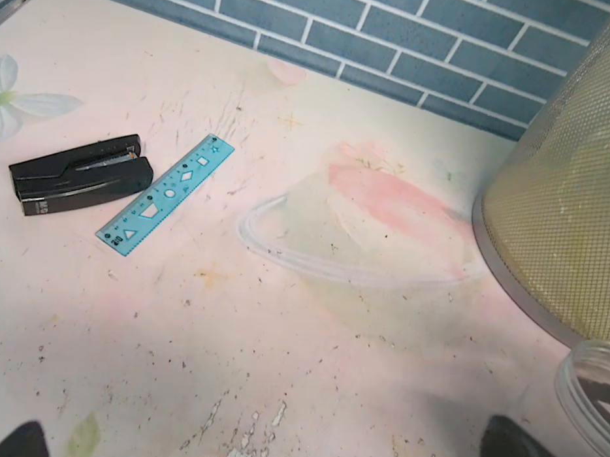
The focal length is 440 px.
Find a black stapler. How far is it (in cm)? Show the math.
Location: (96, 173)
Edge pixels: (75, 148), (90, 206)
Apparent span = √((90 - 75)² + (206 - 148)²) = 60 px
True span ≈ 4.5 cm
Depth = focal length × true span / apparent span = 440 × 4.5 / 60 = 33.0 cm
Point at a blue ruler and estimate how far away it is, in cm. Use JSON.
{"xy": [136, 222], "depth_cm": 35.7}
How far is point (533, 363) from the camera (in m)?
0.372
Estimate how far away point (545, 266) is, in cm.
40.4
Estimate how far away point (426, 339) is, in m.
0.357
